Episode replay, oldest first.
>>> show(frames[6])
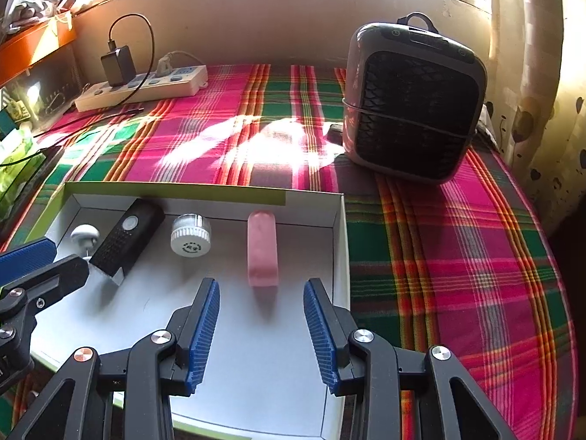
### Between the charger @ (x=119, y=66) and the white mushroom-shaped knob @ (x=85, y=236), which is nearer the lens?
white mushroom-shaped knob

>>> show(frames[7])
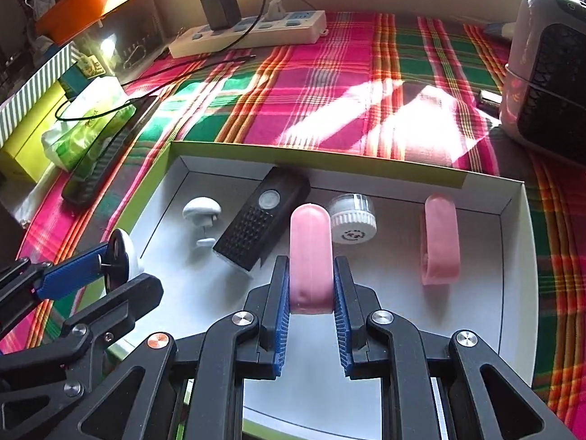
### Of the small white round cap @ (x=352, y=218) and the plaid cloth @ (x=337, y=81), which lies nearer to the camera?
small white round cap

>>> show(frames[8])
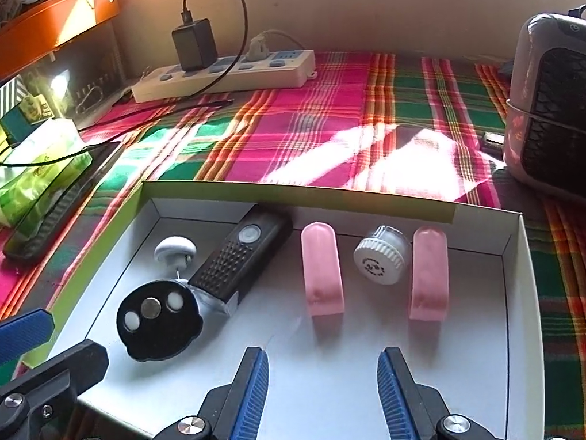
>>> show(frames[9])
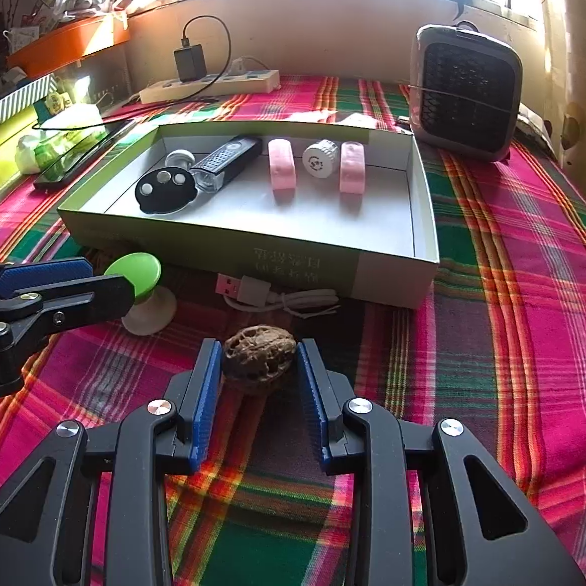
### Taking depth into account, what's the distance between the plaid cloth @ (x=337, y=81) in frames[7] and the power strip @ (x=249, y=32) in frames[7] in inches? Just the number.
6.8

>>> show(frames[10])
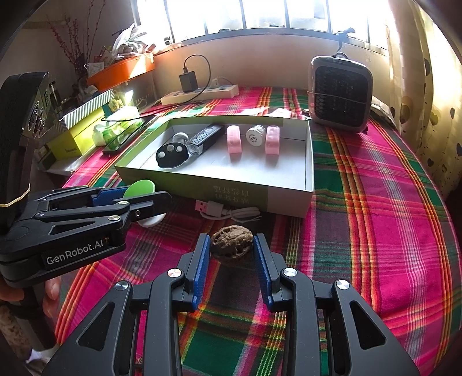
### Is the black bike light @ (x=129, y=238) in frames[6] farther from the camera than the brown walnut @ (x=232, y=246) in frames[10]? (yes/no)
Yes.

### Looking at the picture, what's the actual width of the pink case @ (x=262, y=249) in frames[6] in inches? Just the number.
0.7

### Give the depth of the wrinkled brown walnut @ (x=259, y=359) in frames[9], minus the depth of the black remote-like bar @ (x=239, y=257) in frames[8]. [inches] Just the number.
-2.7

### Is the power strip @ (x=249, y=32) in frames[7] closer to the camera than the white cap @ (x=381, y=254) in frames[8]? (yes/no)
No.

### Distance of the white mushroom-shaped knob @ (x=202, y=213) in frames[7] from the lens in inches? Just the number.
6.4

